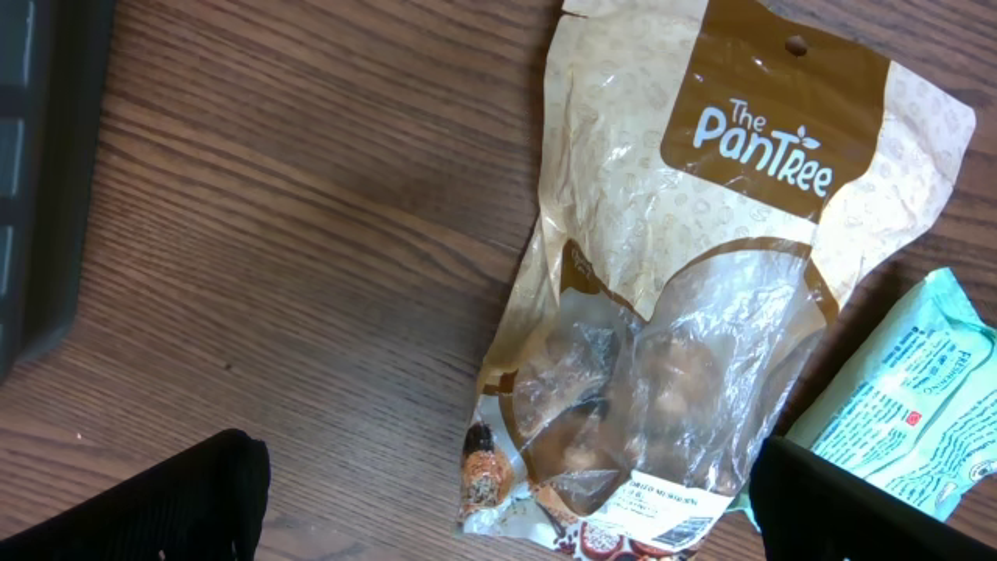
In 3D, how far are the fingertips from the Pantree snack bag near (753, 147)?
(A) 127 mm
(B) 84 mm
A
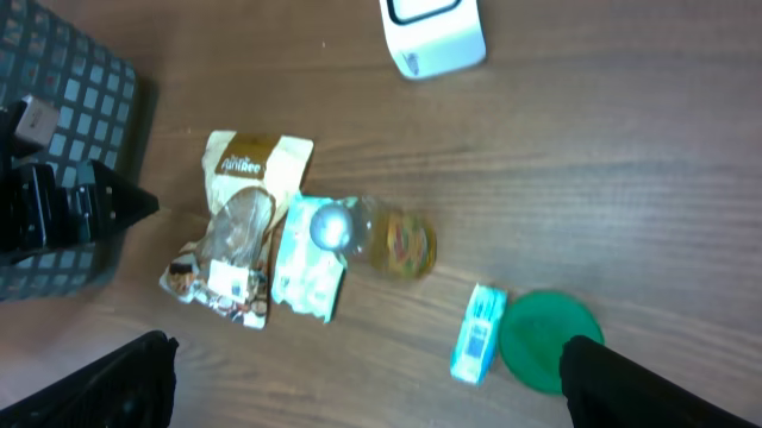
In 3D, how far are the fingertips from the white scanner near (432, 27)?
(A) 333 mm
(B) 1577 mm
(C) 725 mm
A
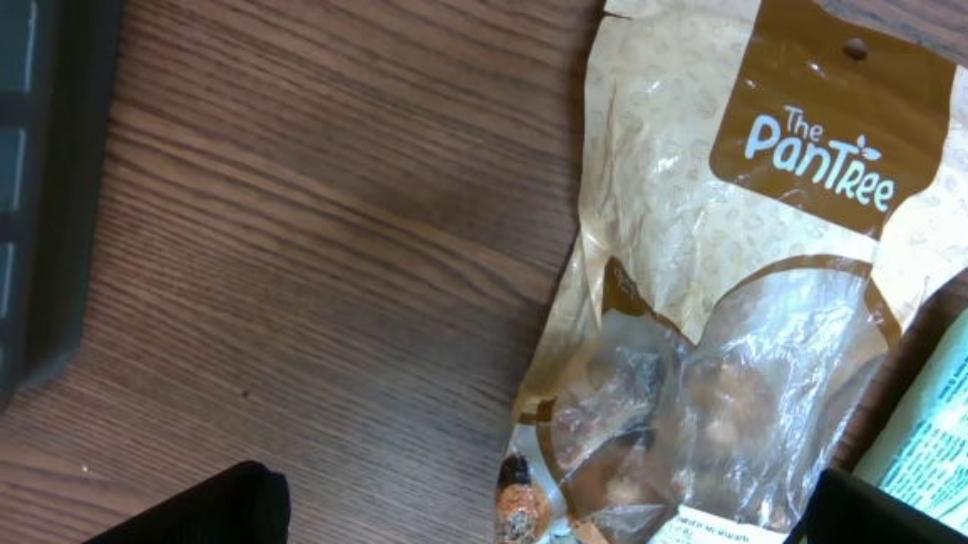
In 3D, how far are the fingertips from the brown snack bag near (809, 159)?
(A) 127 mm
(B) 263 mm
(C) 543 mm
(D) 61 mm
A
